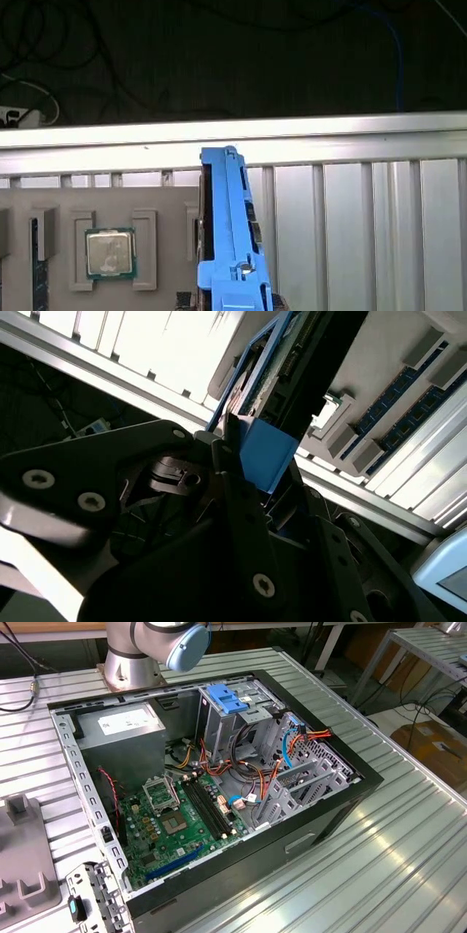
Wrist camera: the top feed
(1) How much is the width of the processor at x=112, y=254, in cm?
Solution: 3.6 centimeters wide.
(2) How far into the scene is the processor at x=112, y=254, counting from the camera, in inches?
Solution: The processor at x=112, y=254 sits about 11.8 inches away.
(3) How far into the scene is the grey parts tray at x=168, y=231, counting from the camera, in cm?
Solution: Close to 31.2 centimeters.
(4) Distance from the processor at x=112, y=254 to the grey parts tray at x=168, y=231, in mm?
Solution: My estimate is 45 millimeters.
